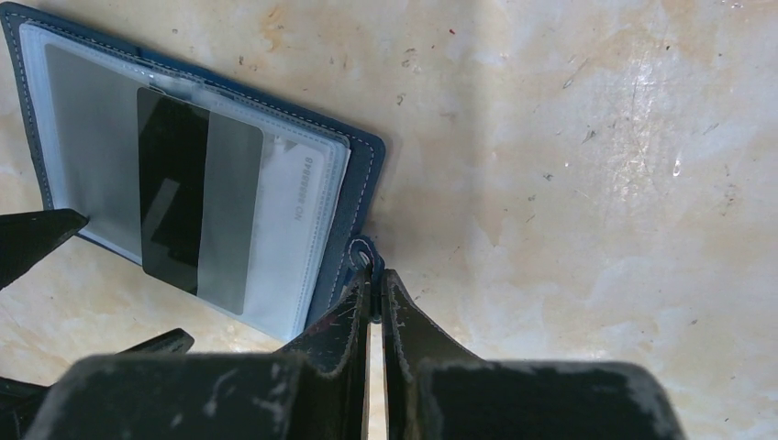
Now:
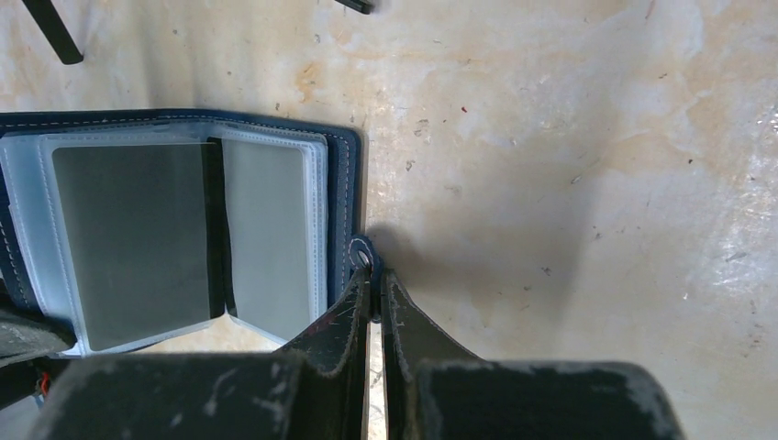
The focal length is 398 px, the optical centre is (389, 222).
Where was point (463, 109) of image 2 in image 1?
[451, 31]
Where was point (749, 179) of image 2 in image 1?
[716, 56]
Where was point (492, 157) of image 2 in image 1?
[485, 75]
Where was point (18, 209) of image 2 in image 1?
moved
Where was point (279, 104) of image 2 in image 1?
[243, 57]
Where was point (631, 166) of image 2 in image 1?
[617, 61]
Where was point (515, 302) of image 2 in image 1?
[521, 215]
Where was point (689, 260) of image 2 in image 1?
[673, 140]
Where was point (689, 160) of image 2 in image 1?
[667, 47]
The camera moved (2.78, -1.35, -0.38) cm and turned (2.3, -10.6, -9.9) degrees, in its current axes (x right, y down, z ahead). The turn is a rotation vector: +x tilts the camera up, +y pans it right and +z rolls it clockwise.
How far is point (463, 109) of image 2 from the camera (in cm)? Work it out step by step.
Same point in image 1: (451, 31)
Lens distortion: small
Corrected for the turn = (451, 31) rotated by (-2.3, 10.6, 9.9) degrees = (560, 61)
Shift in x = 560 - 463 = 97 px
Pixels from centre = 560 - 389 = 171 px
Depth = (focal length * move right - pixels from centre * move ahead) / shift = (398 * 2.78 - 171 * (-0.38)) / 97 = (1106.44 - (-64.98)) / 97 = 1171.42 / 97 = 12.1 cm
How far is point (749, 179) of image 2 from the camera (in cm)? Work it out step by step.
Same point in image 1: (716, 56)
Lens distortion: small
Corrected for the turn = (716, 56) rotated by (-2.3, 10.6, 9.9) degrees = (886, 119)
Shift in x = 886 - 749 = 137 px
Pixels from centre = 886 - 389 = 497 px
Depth = (focal length * move right - pixels from centre * move ahead) / shift = (398 * 2.78 - 497 * (-0.38)) / 137 = (1106.44 - (-188.86)) / 137 = 1295.3 / 137 = 9.5 cm
